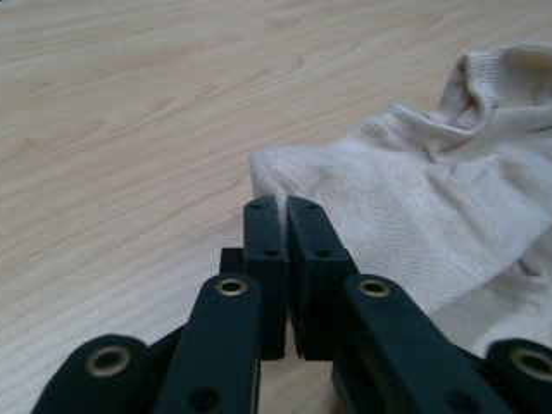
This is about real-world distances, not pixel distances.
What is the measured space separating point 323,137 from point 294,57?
104 millimetres

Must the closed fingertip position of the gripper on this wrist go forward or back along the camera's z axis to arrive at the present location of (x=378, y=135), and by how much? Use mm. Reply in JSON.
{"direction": "forward", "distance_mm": 56}

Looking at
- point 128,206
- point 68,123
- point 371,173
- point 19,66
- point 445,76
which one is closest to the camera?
point 371,173

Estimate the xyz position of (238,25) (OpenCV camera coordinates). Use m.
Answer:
(-0.035, -0.169, 0.344)

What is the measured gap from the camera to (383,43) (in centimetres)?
34.1

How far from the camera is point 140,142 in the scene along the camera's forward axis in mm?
224

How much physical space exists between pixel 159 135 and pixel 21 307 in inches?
4.90

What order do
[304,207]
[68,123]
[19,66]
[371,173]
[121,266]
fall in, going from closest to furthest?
[304,207], [371,173], [121,266], [68,123], [19,66]

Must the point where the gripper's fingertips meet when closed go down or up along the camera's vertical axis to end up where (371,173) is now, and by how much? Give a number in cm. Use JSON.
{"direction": "up", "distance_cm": 2.0}

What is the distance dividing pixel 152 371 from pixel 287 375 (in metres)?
0.097

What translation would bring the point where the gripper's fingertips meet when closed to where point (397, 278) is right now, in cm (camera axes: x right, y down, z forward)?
(3.7, 1.4, 0.2)

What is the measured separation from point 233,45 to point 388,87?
0.132 metres

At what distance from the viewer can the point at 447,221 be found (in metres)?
0.139

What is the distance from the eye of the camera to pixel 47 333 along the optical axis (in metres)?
0.144

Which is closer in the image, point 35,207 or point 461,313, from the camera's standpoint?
point 461,313

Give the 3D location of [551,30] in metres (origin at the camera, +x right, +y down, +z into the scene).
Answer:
(0.268, -0.173, 0.389)

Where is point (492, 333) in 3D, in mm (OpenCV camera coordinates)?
(84, 49, 153)

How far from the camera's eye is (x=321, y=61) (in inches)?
12.21

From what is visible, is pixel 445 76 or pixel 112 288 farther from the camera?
pixel 445 76

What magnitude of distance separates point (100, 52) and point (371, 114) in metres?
0.218

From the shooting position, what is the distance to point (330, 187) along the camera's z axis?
0.129m

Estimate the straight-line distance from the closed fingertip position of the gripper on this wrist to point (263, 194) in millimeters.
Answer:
18

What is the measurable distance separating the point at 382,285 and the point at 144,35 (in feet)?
1.060

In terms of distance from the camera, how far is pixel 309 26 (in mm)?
354

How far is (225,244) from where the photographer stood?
0.182 meters

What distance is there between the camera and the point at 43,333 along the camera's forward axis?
14.4cm

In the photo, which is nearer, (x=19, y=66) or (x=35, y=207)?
(x=35, y=207)
